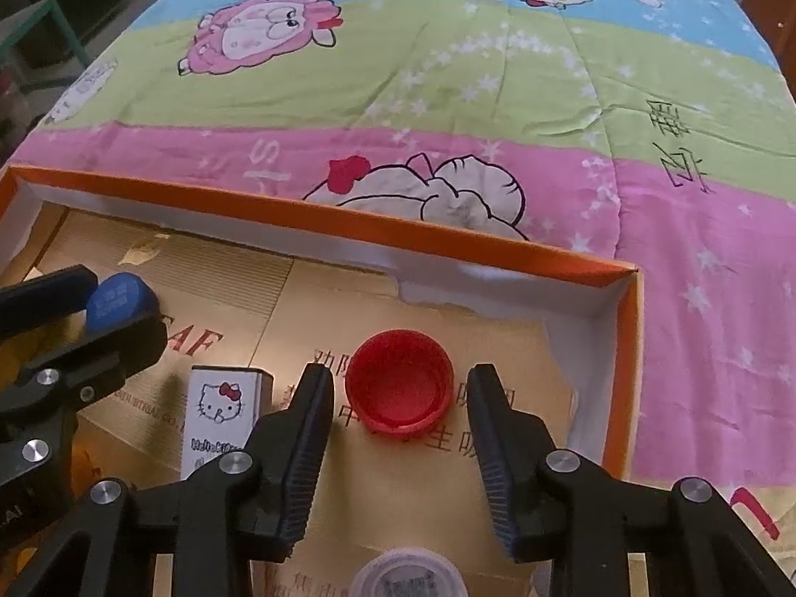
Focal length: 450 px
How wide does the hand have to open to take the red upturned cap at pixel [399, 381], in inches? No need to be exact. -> 1 in
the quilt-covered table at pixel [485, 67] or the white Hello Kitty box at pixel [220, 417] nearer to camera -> The white Hello Kitty box
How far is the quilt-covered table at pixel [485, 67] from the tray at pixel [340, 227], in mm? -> 130 mm
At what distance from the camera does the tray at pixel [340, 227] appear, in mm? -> 135 mm
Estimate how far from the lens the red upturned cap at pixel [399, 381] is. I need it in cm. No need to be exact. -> 12 cm
